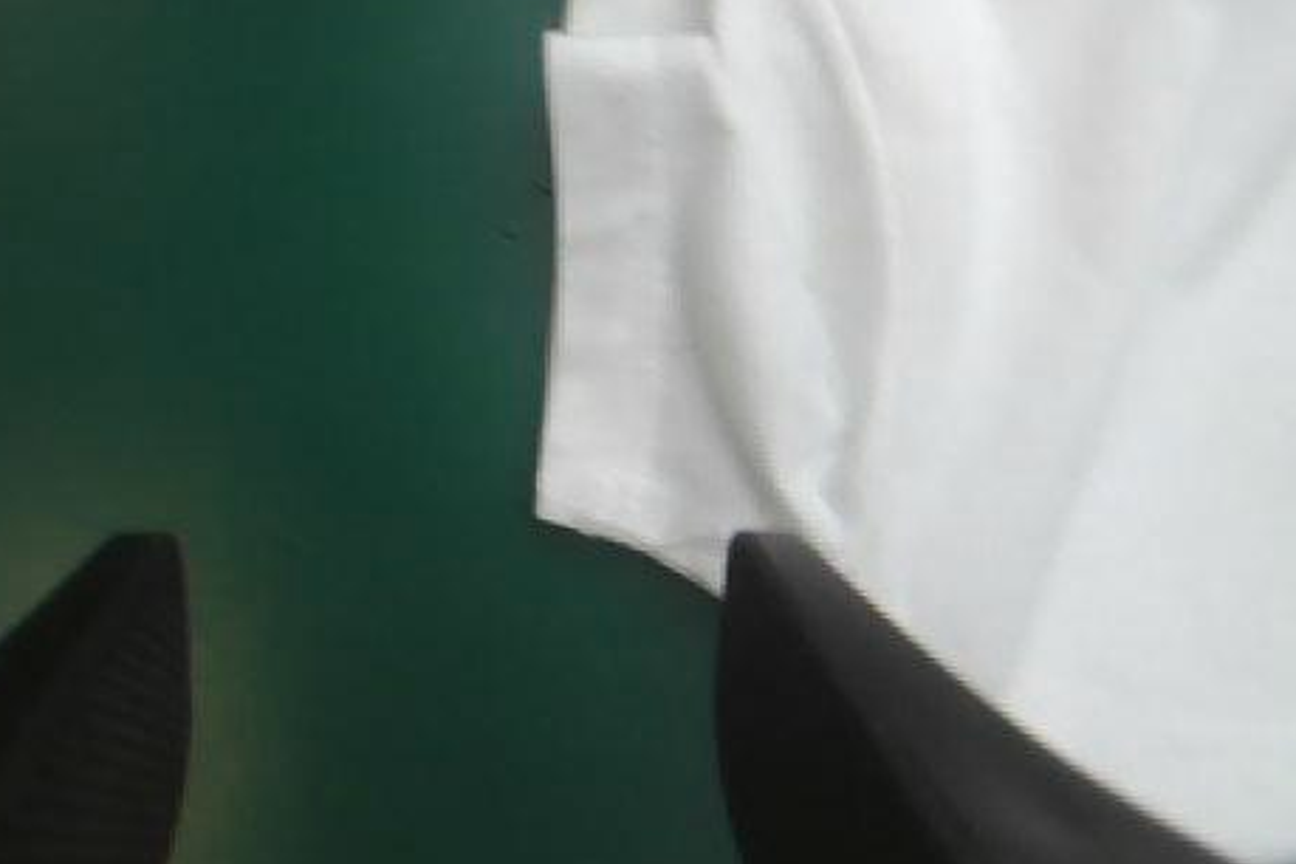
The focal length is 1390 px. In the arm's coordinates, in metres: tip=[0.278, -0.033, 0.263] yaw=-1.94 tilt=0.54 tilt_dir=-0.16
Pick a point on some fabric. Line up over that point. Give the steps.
Fabric: at (958, 49)
Going straight down, the gripper lands at: (564, 547)
Gap right in the picture ≈ 0.084 m
Gap up in the picture ≈ 0.099 m
Picture right, in the arm's axes = (cos(yaw), sin(yaw)) = (cos(-1.94), sin(-1.94)) = (-0.361, -0.933)
Picture up, in the arm's axes = (-sin(yaw), cos(yaw)) = (0.933, -0.361)
Move = gap right × picture right + gap up × picture up = 0.084 × (-0.361, -0.933) + 0.099 × (0.933, -0.361) = (0.062, -0.114) m
New position = tip + move = (0.278, -0.033) + (0.062, -0.114) = (0.340, -0.147) m
Length of the move = √(0.062² + (-0.114)²) = 0.130 m
Lined up already (within 0.02 m)? 0.130 ≥ 0.02, so no
